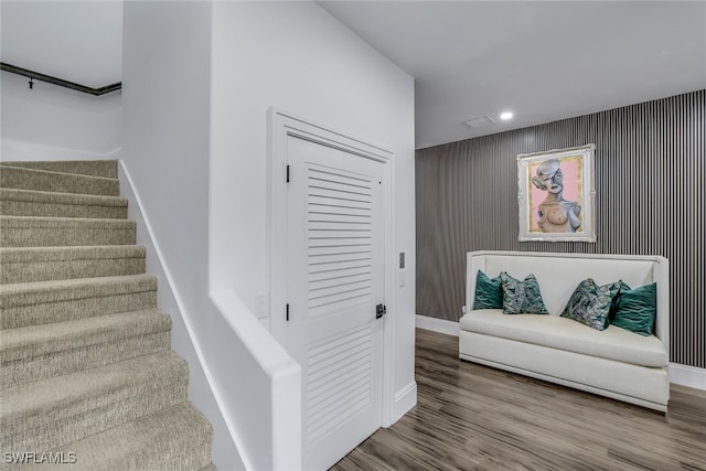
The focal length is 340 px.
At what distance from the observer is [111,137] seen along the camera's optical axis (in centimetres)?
353

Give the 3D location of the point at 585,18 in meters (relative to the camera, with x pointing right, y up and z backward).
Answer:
(1.36, 1.27, -1.96)

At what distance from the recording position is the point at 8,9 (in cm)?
263

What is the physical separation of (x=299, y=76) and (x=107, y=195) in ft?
5.12

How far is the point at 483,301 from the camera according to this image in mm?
3801

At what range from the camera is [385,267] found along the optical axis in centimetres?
239

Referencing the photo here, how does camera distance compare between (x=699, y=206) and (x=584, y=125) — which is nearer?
(x=699, y=206)

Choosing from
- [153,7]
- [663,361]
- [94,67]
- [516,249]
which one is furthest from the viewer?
[516,249]

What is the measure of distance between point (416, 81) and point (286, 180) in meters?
1.69

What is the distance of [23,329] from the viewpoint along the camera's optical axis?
55.1 inches

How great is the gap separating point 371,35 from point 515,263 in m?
2.96

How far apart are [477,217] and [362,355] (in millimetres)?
2850

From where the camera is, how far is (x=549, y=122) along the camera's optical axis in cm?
378

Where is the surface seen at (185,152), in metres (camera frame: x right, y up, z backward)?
(-0.78, 0.38, -1.56)

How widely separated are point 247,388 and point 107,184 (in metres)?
1.91

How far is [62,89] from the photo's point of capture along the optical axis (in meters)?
3.32

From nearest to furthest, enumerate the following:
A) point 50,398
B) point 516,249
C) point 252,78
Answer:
point 50,398 < point 252,78 < point 516,249

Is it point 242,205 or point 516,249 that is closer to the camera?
point 242,205

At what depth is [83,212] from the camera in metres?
2.02

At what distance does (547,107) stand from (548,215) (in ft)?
3.83

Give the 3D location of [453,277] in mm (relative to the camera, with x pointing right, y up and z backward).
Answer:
(1366, -567, -4539)

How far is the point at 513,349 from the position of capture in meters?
3.24

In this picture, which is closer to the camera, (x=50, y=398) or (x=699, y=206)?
(x=50, y=398)
